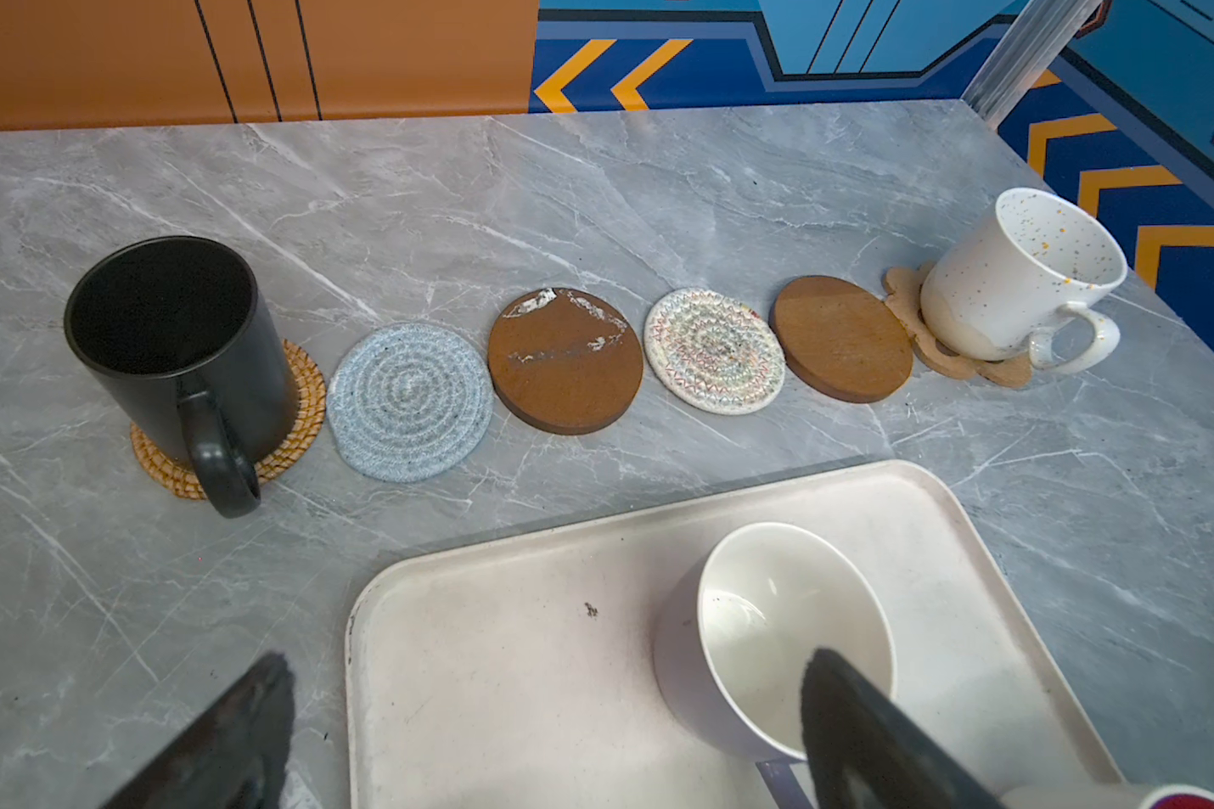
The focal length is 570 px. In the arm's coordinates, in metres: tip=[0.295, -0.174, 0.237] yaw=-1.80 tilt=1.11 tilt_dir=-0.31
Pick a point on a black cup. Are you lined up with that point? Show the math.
Black cup: pixel (171, 332)
Where the gripper would land if lowered straight down: (472, 769)
Offset right in the image ~ -0.185 m
Offset up in the image ~ 0.190 m
Image right, in the arm's axes = (cos(yaw), sin(yaw)) = (cos(-1.80), sin(-1.80)) = (-0.227, -0.974)
Image up, in the arm's axes = (-sin(yaw), cos(yaw)) = (0.974, -0.227)
Move = offset right * image right + offset up * image up = -0.185 * (-0.227, -0.974) + 0.190 * (0.974, -0.227) = (0.227, 0.137) m
Goal = tip + move = (0.295, -0.174) + (0.227, 0.137) = (0.522, -0.037) m
Length of the move = sqrt(0.227**2 + 0.137**2) = 0.265 m
Lined up (within 0.02 m)? 0.265 >= 0.02, so no
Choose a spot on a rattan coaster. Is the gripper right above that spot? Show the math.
Rattan coaster: pixel (160, 469)
Where the gripper would land if lowered straight down: (472, 769)
Offset right in the image ~ -0.185 m
Offset up in the image ~ 0.132 m
Image right, in the arm's axes = (cos(yaw), sin(yaw)) = (cos(-1.80), sin(-1.80)) = (-0.227, -0.974)
Image up, in the arm's axes = (-sin(yaw), cos(yaw)) = (0.974, -0.227)
Move = offset right * image right + offset up * image up = -0.185 * (-0.227, -0.974) + 0.132 * (0.974, -0.227) = (0.171, 0.150) m
Goal = tip + move = (0.295, -0.174) + (0.171, 0.150) = (0.466, -0.024) m
Length of the move = sqrt(0.171**2 + 0.150**2) = 0.227 m
Lined up (within 0.02 m)? 0.227 >= 0.02, so no
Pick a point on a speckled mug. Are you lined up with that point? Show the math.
Speckled mug: pixel (1025, 275)
Where the gripper would land if lowered straight down: (472, 769)
Offset right in the image ~ 0.345 m
Offset up in the image ~ 0.251 m
Image right, in the arm's axes = (cos(yaw), sin(yaw)) = (cos(-1.80), sin(-1.80)) = (-0.227, -0.974)
Image up, in the arm's axes = (-sin(yaw), cos(yaw)) = (0.974, -0.227)
Move = offset right * image right + offset up * image up = 0.345 * (-0.227, -0.974) + 0.251 * (0.974, -0.227) = (0.166, -0.393) m
Goal = tip + move = (0.295, -0.174) + (0.166, -0.393) = (0.461, -0.567) m
Length of the move = sqrt(0.166**2 + (-0.393)**2) = 0.427 m
Lined up (within 0.02 m)? 0.427 >= 0.02, so no
